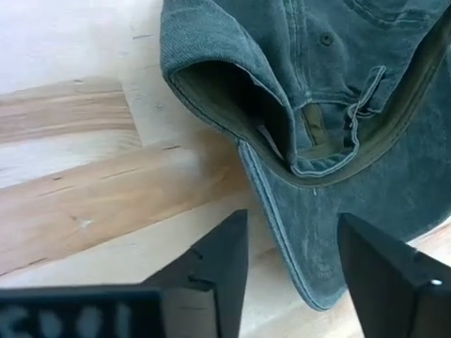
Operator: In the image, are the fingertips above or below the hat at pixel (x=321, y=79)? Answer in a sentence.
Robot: In the image, the fingertips are below the hat at pixel (x=321, y=79).
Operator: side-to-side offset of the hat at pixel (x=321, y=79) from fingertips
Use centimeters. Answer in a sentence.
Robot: The horizontal offset in the image from the tool tip to the hat at pixel (x=321, y=79) is 2.6 centimeters right.
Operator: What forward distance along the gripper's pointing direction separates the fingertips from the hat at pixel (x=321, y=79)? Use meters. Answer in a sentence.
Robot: The forward offset of the hat at pixel (x=321, y=79) from the gripper's fingertips along the approach axis is 0.127 meters.
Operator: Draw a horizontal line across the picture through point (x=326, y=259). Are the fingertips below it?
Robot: No.
